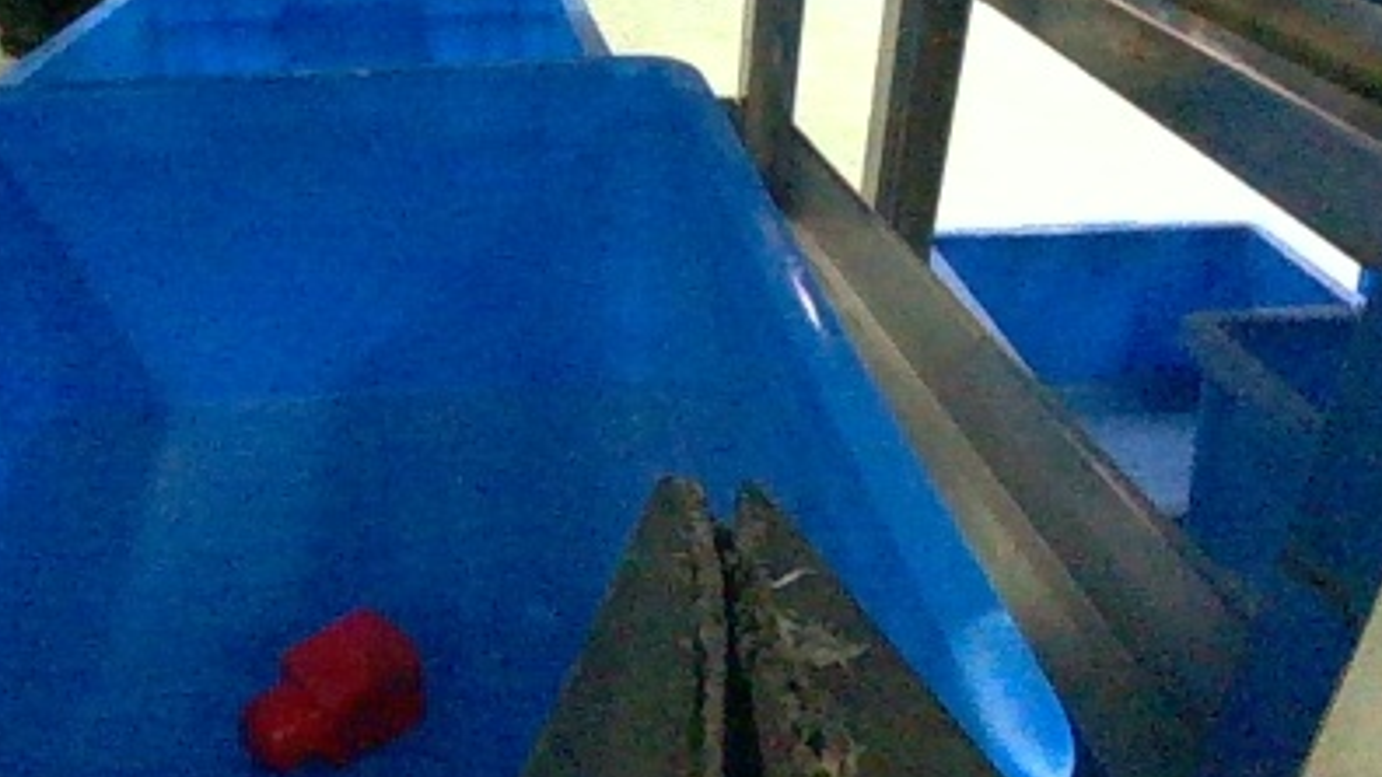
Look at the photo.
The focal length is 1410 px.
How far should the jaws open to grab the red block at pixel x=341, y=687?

About 4.1 centimetres.

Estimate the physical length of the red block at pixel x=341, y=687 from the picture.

About 6.3 centimetres.

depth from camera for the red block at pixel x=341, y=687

About 47.1 centimetres.

